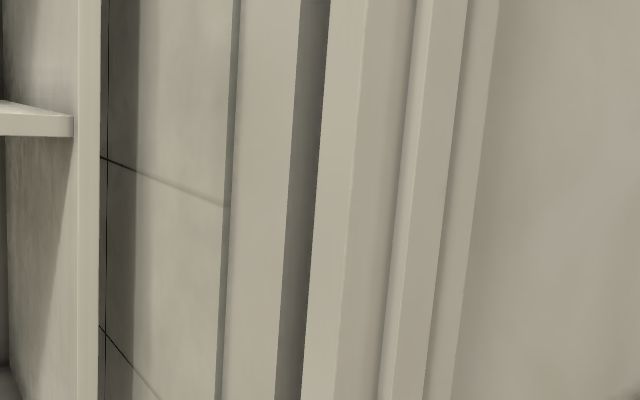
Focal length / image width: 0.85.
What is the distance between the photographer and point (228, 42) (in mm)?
368

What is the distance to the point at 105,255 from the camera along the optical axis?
2.017 ft

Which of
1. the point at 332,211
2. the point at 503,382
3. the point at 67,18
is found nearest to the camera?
the point at 332,211

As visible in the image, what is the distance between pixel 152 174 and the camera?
0.490 meters

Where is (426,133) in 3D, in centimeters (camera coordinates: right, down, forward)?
(5.7, -3.6, 29.3)

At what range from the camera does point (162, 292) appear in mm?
482

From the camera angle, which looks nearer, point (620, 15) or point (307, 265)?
point (307, 265)

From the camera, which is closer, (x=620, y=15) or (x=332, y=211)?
(x=332, y=211)

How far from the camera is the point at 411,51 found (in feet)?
0.959

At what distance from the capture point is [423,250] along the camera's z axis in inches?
12.17

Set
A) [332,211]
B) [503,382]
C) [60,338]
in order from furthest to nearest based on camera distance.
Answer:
1. [503,382]
2. [60,338]
3. [332,211]

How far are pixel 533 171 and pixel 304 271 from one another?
409 millimetres

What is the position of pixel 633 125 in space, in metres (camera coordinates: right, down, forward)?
(0.451, -0.107, 0.787)

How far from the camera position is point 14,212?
721 millimetres

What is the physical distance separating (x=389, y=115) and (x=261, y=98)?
0.317 ft

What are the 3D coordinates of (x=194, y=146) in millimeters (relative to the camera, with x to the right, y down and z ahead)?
(-96, -41, 418)

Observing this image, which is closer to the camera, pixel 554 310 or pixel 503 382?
pixel 503 382

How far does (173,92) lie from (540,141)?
17.01 inches

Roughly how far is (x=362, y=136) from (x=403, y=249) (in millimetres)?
68

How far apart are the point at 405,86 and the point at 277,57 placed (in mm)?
85

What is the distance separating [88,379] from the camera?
49.1 cm

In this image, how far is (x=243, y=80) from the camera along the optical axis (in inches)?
14.43

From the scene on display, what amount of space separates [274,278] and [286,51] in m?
0.140
